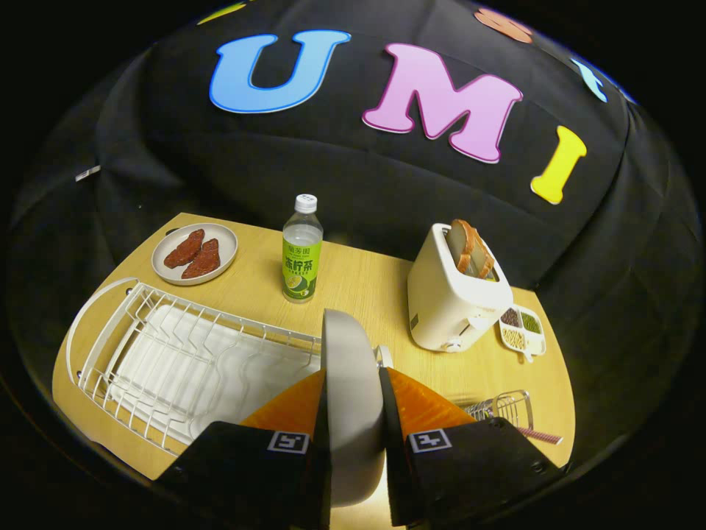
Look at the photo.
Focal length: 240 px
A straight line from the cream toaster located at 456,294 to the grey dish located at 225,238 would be 47.7cm long.
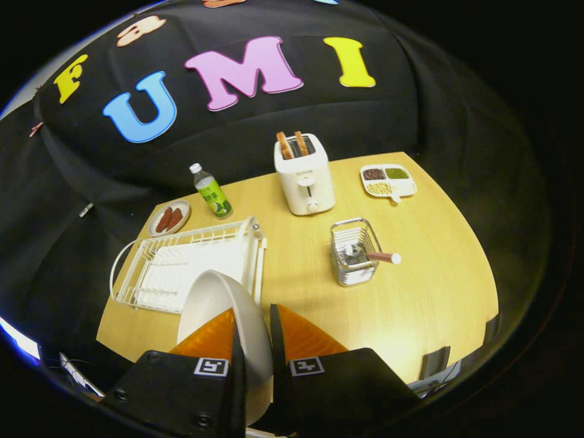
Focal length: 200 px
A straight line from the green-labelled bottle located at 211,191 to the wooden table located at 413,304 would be 56.5cm long.
